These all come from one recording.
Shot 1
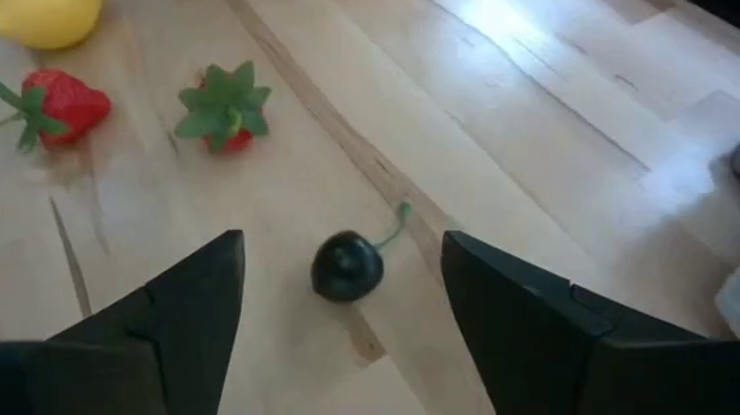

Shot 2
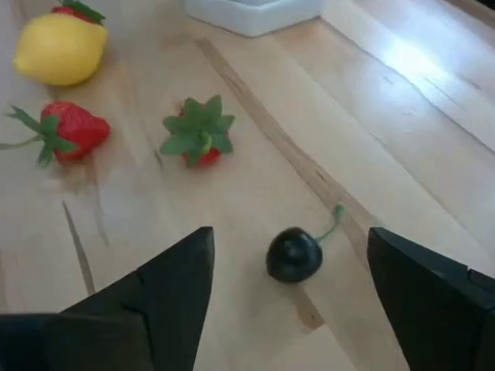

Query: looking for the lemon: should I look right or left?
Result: left
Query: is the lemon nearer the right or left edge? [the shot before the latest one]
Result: left
